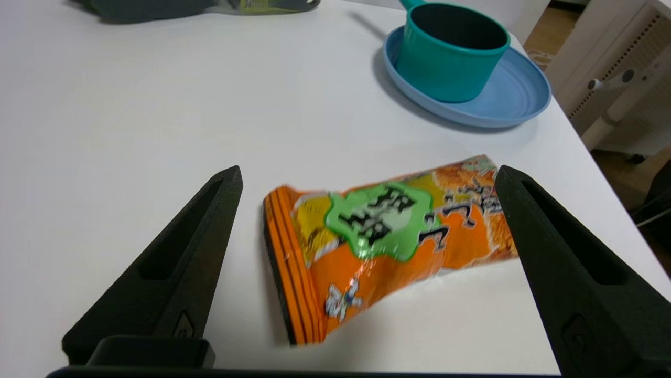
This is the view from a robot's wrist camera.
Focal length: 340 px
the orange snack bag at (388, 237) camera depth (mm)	193
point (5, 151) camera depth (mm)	257
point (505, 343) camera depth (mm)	222
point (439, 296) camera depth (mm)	236
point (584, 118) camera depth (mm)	1081
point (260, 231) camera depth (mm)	247
